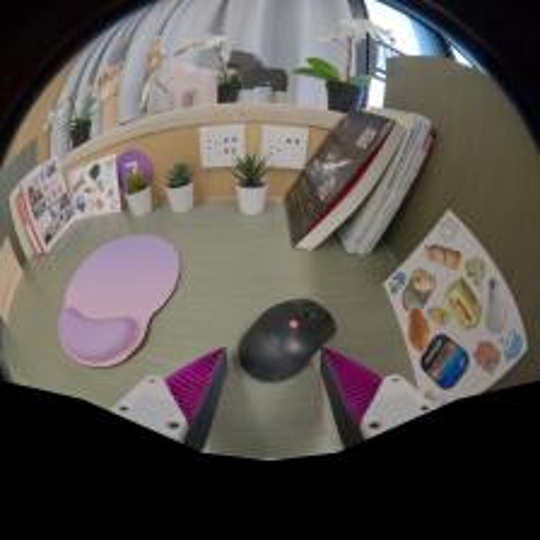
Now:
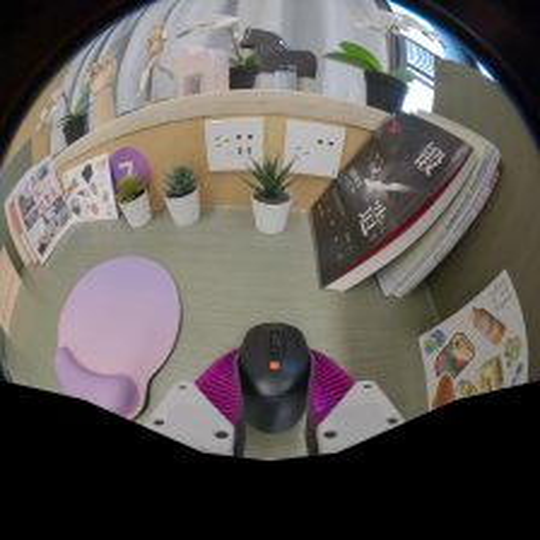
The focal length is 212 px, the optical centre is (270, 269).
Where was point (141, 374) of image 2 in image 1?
[142, 314]
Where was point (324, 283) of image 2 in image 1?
[294, 243]
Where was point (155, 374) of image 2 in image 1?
[155, 314]
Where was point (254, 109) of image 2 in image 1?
[237, 118]
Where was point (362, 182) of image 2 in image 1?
[322, 166]
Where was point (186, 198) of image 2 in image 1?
[184, 189]
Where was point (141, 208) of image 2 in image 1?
[143, 200]
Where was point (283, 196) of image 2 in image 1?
[260, 183]
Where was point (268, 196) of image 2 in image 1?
[249, 183]
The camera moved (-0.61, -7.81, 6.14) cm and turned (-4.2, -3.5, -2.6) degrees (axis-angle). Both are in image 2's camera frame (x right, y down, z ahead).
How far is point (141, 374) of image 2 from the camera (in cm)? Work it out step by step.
Match in image 1: (142, 314)
Lens distortion: too large to triangulate
Estimated depth ≈ 16.7 cm
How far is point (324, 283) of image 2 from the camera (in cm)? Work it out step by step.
Match in image 1: (294, 243)
Lens distortion: small
Corrected for the turn = (294, 243) rotated by (4.2, 3.5, 2.6) degrees = (309, 228)
Shift in y = 228 − 283 = -55 px
Pixels from centre = 228 − 269 = -41 px
Depth = (focal length × move down − pixels from centre × move ahead) ÷ shift = (212 × (-7.81) − (-41) × 6.14) ÷ (-55) = (-1655.72 − (-251.74)) ÷ (-55) = -1403.98 ÷ (-55) = 25.5 cm
